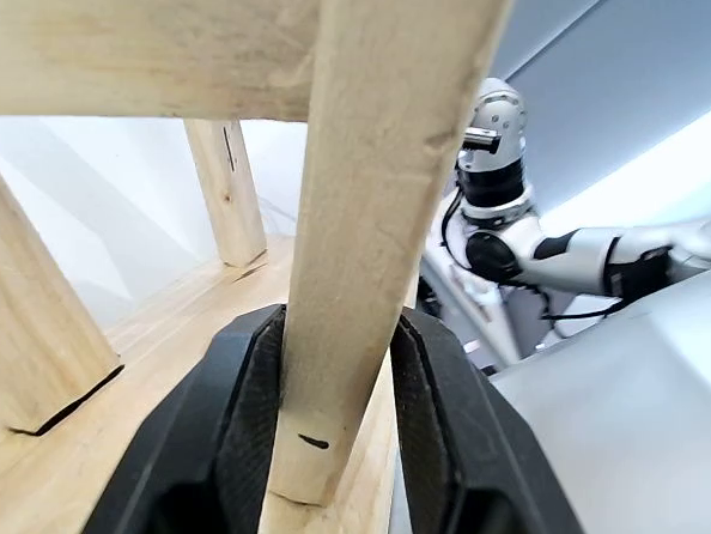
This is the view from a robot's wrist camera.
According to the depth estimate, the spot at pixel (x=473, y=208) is 41.9 cm from the camera.
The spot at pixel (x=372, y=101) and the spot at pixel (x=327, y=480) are 10.9 cm apart.
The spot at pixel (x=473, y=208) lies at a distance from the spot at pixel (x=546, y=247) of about 9.0 cm.
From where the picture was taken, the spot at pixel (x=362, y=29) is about 6.4 cm away.
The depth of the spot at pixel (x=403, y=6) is 6.3 cm.
